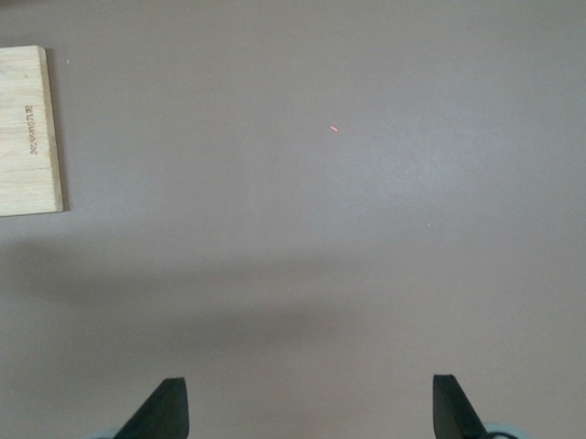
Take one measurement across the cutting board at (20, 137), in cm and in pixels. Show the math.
Real span ≈ 23.7 cm
Edge pixels: (14, 47), (26, 213)
Apparent span = √((26 − 14)² + (213 − 47)²) = 166 px
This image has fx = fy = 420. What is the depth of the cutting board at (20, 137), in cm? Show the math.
Depth = focal length × real span ÷ apparent span = 420 × 23.7 ÷ 166 = 60.0 cm
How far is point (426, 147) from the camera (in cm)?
60.1
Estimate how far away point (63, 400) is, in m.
0.637
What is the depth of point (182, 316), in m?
0.625
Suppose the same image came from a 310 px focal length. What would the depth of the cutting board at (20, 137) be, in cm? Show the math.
Depth = focal length × real span ÷ apparent span = 310 × 23.7 ÷ 166 = 44.3 cm
